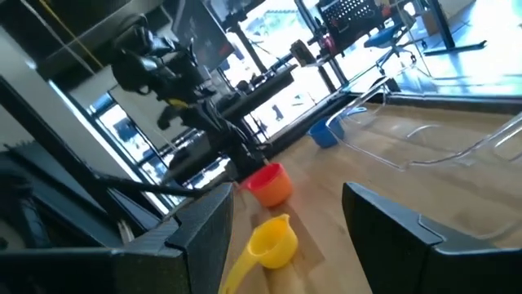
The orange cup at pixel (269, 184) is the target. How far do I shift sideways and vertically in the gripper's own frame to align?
5 millimetres to the left, 186 millimetres down
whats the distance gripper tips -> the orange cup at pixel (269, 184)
401 millimetres
